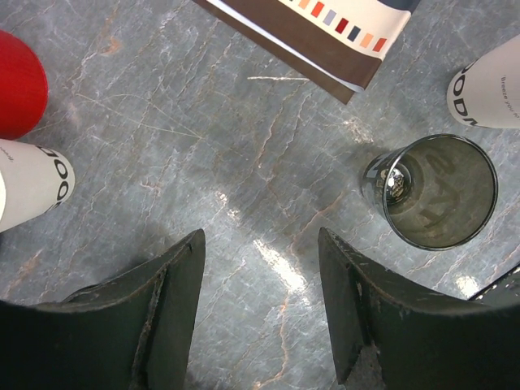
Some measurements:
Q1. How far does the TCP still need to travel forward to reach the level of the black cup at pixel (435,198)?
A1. 4.2 in.

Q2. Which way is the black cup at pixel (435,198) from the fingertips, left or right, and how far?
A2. 6.4 in right.

